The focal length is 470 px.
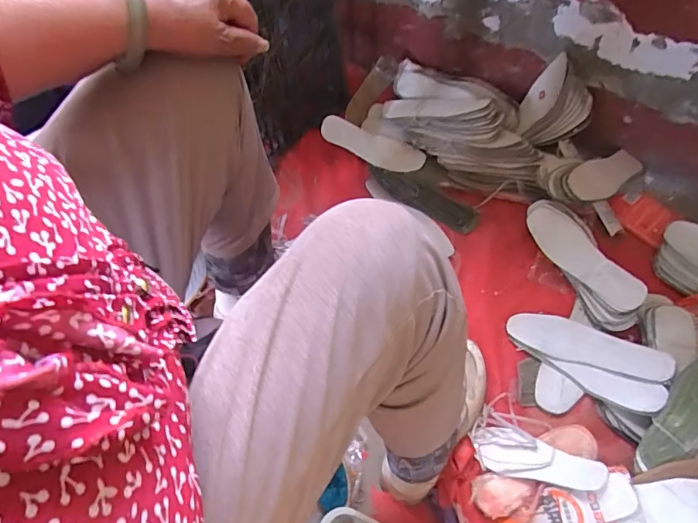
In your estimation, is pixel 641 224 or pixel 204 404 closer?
pixel 204 404

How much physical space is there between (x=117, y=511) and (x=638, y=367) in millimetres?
718

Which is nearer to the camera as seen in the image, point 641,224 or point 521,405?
point 521,405

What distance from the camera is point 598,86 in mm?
821

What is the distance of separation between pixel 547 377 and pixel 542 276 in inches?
6.91

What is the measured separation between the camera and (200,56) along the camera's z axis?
0.423 metres

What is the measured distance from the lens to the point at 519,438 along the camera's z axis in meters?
0.673

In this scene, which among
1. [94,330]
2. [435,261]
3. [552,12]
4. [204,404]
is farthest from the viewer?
[552,12]

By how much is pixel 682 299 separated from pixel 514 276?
26.1 cm

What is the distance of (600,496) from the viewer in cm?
59.8

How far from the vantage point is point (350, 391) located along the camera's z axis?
0.320 meters

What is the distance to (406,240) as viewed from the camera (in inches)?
13.24

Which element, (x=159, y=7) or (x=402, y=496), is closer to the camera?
(x=159, y=7)

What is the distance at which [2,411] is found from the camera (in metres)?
0.146

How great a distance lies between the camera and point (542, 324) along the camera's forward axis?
76.4cm

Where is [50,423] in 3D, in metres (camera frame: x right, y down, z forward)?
(-0.098, 0.053, 0.156)

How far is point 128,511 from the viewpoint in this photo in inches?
7.10

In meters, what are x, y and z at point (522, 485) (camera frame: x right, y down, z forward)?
(0.238, 0.306, 0.647)

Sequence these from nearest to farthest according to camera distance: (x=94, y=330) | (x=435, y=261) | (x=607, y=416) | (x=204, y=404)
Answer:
(x=94, y=330) → (x=204, y=404) → (x=435, y=261) → (x=607, y=416)

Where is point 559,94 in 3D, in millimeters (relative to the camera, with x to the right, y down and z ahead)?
(370, -295, 834)

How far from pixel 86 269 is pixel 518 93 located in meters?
0.877

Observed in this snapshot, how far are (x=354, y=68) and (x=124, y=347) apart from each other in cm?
98.4

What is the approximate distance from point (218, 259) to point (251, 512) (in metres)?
0.441
